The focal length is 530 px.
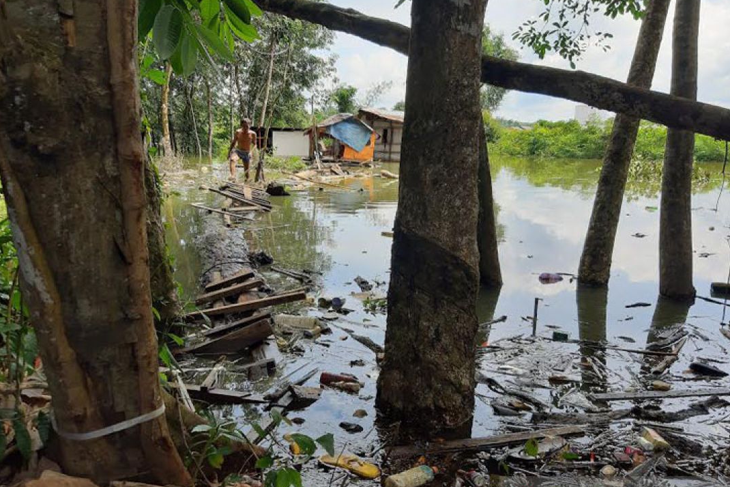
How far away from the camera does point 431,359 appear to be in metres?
3.88

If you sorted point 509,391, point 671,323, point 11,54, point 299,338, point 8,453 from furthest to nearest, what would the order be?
point 671,323
point 299,338
point 509,391
point 8,453
point 11,54

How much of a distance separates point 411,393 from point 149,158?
289cm

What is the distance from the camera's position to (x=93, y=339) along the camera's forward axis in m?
1.73

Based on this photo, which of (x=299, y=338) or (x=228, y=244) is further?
(x=228, y=244)

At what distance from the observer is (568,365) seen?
5469 mm

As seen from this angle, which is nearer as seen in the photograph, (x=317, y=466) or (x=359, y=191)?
(x=317, y=466)

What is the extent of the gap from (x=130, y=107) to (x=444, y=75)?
2.42 m

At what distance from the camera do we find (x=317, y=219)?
13.7 metres

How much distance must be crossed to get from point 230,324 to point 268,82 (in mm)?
11633

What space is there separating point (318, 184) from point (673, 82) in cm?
1542

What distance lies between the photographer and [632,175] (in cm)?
2328

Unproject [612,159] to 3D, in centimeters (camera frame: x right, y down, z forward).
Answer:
(366, -123, 772)

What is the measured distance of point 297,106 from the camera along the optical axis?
109 feet

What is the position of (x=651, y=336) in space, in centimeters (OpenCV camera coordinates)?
(363, 118, 659)

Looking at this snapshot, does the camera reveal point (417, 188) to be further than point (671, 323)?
No

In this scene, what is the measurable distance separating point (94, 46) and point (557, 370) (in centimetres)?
505

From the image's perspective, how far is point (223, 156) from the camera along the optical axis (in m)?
31.6

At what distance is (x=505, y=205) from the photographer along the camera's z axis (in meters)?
16.4

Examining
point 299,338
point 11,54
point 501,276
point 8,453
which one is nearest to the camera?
point 11,54

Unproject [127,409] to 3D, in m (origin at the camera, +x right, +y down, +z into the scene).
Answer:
(-0.83, 0.58, 1.85)

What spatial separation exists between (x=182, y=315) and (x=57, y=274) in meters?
3.38

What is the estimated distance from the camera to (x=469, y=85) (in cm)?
361
